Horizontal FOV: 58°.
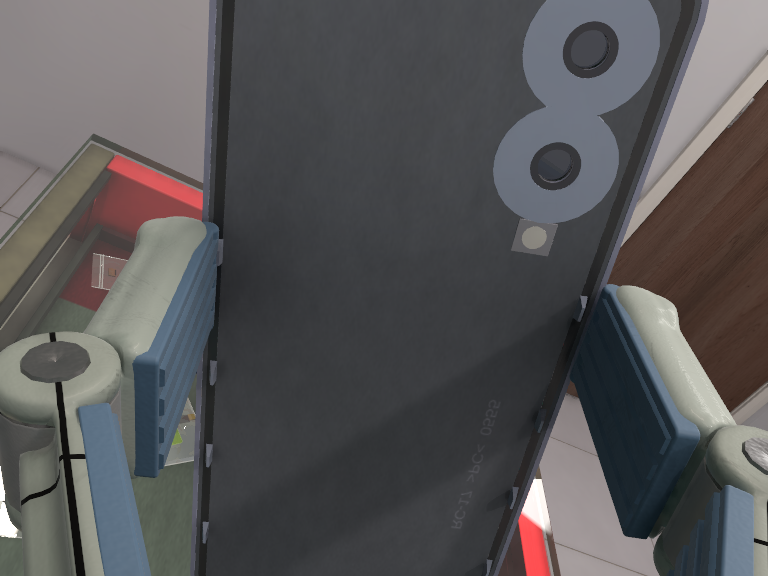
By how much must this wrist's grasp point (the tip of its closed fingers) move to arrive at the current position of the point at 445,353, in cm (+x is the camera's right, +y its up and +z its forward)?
(0.8, -0.6, 1.3)

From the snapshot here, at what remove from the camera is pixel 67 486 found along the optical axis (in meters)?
0.071

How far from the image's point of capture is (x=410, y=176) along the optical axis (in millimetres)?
121

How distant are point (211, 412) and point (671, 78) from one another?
10.9 cm

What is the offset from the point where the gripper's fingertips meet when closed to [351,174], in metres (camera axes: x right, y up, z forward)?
(-0.010, 0.027, -0.005)

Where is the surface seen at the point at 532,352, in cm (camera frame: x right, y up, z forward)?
(3.0, -1.3, 13.9)

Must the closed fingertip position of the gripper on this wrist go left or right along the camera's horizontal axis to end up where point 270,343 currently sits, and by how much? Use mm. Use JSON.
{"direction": "left", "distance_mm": 27}

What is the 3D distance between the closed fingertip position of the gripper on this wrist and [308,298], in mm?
21

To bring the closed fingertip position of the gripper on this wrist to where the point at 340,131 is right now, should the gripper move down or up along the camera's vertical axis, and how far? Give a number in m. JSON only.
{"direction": "up", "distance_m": 0.034}

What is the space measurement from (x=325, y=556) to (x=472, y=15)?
128mm

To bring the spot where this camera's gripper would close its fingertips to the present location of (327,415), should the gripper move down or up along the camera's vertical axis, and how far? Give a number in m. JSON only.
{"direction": "down", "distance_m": 0.020}

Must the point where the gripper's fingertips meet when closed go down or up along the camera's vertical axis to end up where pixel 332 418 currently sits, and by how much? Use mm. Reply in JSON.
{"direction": "down", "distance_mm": 20}

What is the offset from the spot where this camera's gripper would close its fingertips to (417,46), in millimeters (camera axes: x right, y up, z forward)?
(1, 46, -16)

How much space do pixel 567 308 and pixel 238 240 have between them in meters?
0.064

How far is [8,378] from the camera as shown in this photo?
8.2cm

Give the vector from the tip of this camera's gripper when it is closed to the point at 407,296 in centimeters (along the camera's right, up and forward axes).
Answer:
(0.1, 0.6, 0.7)

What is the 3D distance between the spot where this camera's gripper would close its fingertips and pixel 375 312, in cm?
1.1

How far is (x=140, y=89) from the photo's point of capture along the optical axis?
1823 millimetres

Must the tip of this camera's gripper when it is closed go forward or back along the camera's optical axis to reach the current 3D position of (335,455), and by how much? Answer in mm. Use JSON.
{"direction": "forward", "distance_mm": 28}

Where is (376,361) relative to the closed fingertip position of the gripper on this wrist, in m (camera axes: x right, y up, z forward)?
(-0.005, -0.007, 0.015)
